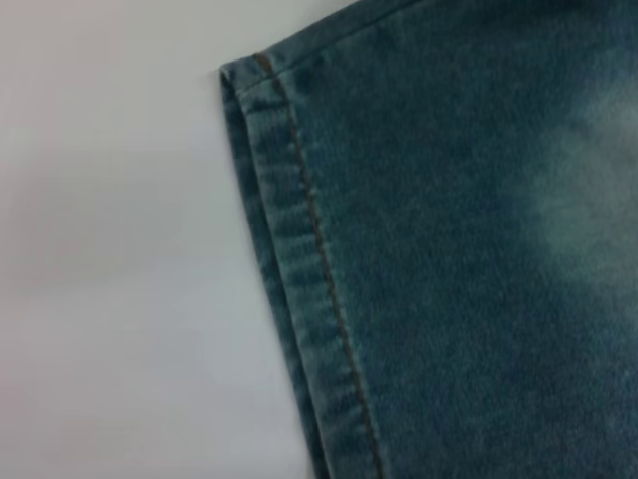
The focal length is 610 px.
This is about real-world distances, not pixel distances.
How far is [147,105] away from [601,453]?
0.660 ft

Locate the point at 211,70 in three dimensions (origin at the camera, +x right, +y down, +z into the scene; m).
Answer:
(-0.040, -0.064, 0.231)

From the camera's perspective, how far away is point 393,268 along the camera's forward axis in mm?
220

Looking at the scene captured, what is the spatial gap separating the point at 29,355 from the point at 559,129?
8.21 inches

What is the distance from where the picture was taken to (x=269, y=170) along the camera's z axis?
8.88 inches

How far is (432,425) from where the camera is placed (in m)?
0.212

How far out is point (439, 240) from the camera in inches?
8.60

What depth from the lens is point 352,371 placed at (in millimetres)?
218

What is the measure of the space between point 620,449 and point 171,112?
196 millimetres

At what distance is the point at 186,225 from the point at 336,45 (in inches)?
3.38

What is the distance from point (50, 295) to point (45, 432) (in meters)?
0.050

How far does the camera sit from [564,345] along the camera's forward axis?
211mm

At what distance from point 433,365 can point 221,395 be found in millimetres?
76

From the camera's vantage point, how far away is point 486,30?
221mm

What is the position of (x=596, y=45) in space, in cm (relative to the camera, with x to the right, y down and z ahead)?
(9.6, -6.7, 21.7)

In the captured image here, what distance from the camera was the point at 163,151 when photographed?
0.755 ft

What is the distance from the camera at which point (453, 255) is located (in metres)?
0.218

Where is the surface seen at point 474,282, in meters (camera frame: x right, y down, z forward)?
(0.054, 0.015, 0.216)
